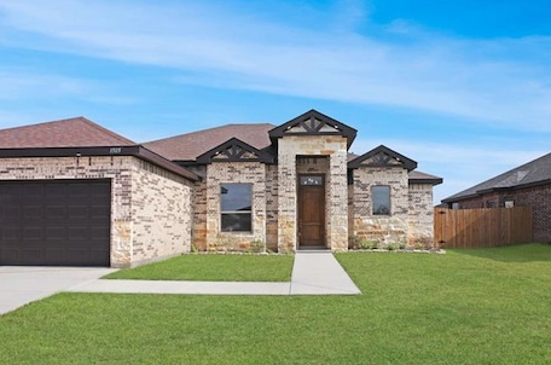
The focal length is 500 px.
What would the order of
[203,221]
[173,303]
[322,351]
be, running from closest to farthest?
[322,351]
[173,303]
[203,221]

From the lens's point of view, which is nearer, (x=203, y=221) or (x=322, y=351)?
(x=322, y=351)

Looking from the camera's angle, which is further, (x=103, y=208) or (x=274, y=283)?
(x=103, y=208)

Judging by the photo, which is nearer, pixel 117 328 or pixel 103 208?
pixel 117 328

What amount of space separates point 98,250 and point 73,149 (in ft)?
9.37

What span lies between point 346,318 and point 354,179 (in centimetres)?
1375

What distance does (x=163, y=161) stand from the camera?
15218mm

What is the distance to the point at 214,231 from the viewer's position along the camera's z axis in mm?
19281

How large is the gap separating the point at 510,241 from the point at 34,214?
2040 cm

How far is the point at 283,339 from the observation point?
6.36 meters

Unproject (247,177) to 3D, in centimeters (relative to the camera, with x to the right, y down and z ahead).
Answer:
(-112, -21, 1940)

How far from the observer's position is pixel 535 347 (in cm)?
606

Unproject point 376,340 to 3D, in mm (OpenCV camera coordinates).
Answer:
(1266, 1988, 6307)

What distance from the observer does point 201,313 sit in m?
7.81

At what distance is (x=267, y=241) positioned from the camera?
19613 millimetres

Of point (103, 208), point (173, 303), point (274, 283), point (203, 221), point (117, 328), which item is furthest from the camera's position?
point (203, 221)

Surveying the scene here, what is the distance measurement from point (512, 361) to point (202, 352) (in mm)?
3432

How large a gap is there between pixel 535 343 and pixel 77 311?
6641 millimetres

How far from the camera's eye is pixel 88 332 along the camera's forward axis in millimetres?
6611

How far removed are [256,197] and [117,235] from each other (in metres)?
7.19

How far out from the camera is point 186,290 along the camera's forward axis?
9.91 meters

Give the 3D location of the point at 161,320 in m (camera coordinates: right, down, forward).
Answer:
(-1.70, 2.06, 7.31)

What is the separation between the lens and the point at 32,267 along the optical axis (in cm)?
1318
